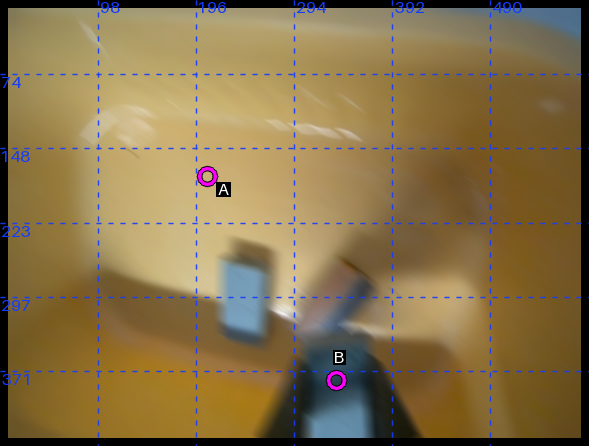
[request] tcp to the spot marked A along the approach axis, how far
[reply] 6.5 centimetres
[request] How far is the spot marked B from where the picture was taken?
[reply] 8.3 centimetres
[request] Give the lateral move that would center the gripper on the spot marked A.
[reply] left 6.7 centimetres
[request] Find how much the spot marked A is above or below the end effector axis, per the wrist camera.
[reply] up 5.4 centimetres
